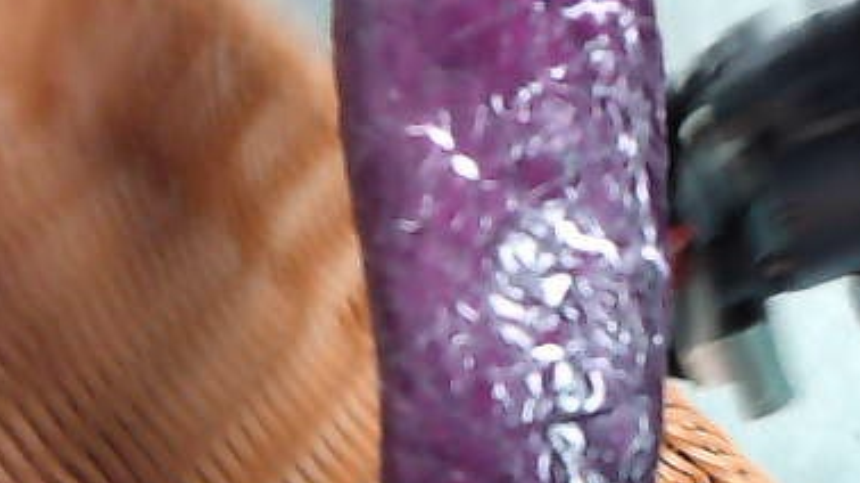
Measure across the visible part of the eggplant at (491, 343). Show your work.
Real size ≈ 2.8 cm
Opposite edges: (378, 352), (668, 331)
Size in the image = sqrt((668 - 378)^2 + (352 - 331)^2) = 291 px
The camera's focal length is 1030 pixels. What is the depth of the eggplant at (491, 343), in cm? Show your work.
Depth = focal length * real size / size in the image = 1030 * 2.8 / 291 = 9.9 cm
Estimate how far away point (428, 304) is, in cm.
9.4
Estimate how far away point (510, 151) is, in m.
0.091
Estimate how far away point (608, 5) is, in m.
0.093
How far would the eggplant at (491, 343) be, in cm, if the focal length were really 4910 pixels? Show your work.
Depth = focal length * real size / size in the image = 4910 * 2.8 / 291 = 47.2 cm
